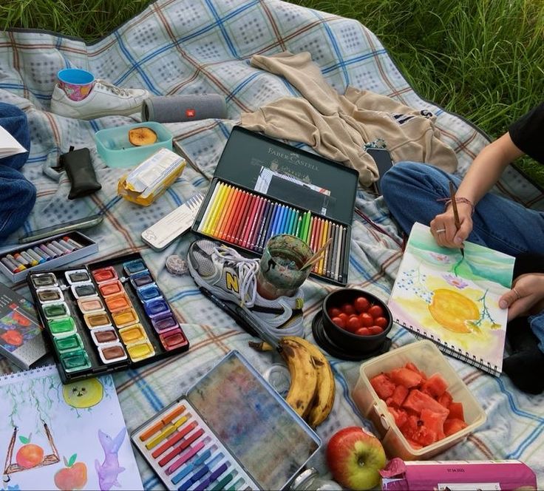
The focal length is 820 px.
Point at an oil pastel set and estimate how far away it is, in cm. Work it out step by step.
Position in the image: (227, 434)
Endpoints: (132, 440), (311, 429)
Apparent size = √((311 − 132)² + (440 − 429)²) = 179 px
Actual size ≈ 25.9 cm
Distance = focal length × actual size / apparent size = 820 × 25.9 / 179 = 118.6 cm
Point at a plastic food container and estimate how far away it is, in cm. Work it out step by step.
Position in the image: (387, 421)
Endpoints: (359, 373), (476, 427)
Apparent size = √((476 − 359)² + (427 − 373)²) = 129 px
Actual size ≈ 20.2 cm
Distance = focal length × actual size / apparent size = 820 × 20.2 / 129 = 128.4 cm
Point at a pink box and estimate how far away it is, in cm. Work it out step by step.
Position in the image: (457, 475)
Endpoints: (383, 475), (535, 475)
Apparent size = 535 − 383 = 152 px
Actual size ≈ 21.7 cm
Distance = focal length × actual size / apparent size = 820 × 21.7 / 152 = 117.1 cm
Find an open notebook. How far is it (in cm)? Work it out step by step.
Position in the image: (454, 298)
Endpoints: (409, 239), (502, 366)
Apparent size = √((502 − 409)² + (366 − 239)²) = 157 px
Actual size ≈ 29.2 cm
Distance = focal length × actual size / apparent size = 820 × 29.2 / 157 = 152.5 cm
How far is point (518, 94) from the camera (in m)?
2.229
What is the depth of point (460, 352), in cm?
142.3
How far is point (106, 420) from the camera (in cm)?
120.2
